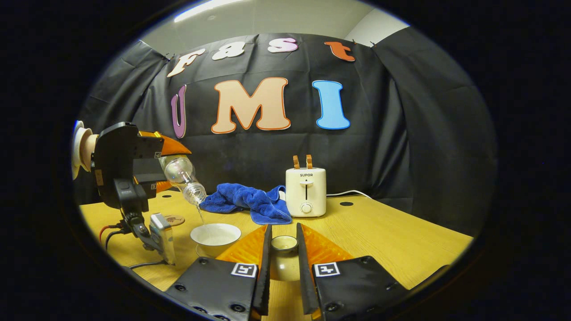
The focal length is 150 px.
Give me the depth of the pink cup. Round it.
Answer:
I can't find the pink cup in this picture.
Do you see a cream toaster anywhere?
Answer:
Yes
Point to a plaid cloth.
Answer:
This photo doesn't show any plaid cloth.
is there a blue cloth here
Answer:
Yes
